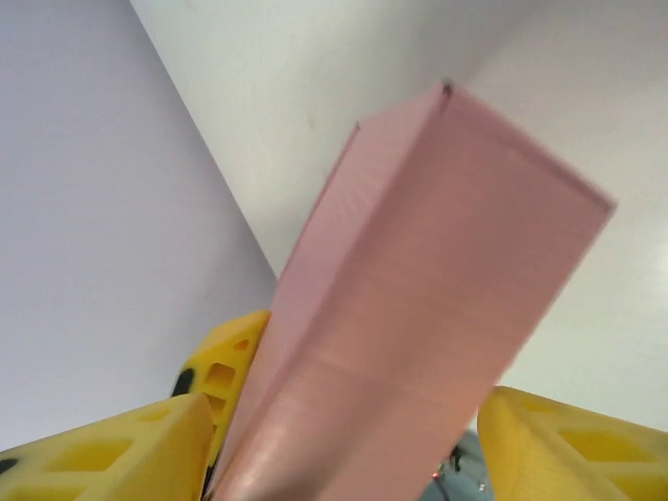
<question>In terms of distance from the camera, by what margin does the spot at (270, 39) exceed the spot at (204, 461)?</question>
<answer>by 239 mm</answer>
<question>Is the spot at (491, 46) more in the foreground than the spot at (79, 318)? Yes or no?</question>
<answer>Yes.</answer>
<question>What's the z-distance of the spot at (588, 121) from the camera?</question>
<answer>It's 155 mm away.</answer>
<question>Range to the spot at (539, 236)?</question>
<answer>Approximately 71 mm.</answer>
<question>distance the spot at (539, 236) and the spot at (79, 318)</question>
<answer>About 637 mm apart.</answer>
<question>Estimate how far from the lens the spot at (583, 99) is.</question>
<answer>It's 152 mm away.</answer>
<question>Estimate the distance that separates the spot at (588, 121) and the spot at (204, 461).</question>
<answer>About 172 mm apart.</answer>
